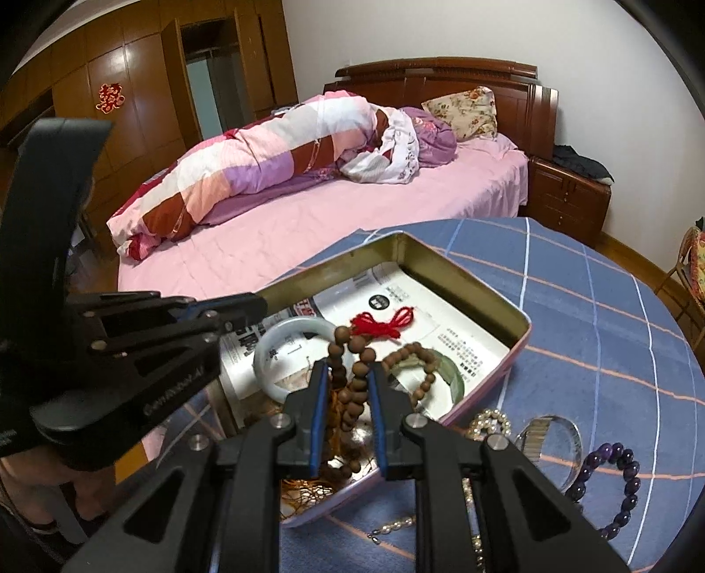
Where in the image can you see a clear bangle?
(551, 437)

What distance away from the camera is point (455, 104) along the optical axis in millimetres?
1195

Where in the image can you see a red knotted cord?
(383, 328)

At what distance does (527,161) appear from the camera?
1.09 m

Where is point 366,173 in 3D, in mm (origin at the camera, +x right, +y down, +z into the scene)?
(77, -435, 846)

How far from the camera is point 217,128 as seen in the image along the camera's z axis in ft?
8.75

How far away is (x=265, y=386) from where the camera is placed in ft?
0.58

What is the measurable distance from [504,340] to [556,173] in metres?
1.51

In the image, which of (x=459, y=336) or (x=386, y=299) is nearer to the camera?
(x=459, y=336)

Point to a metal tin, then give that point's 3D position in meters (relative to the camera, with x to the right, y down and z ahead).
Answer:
(445, 260), at (0.083, -0.033, 0.209)

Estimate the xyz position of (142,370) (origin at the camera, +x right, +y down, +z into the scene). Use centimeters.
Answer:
(-7.7, 2.6, 8.0)

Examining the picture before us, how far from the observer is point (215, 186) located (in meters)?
0.72

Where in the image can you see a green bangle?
(454, 375)

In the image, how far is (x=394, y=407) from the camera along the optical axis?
0.08m

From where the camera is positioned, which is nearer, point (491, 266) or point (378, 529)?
point (378, 529)

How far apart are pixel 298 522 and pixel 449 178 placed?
40.67 inches

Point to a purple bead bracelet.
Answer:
(617, 476)

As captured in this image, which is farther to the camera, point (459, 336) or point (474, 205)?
point (474, 205)

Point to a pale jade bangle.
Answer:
(273, 353)

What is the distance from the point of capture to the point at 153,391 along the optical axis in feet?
0.23

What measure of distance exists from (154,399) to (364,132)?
1.04 meters

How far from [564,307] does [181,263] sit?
0.81 m

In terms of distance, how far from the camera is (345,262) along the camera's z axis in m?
0.23
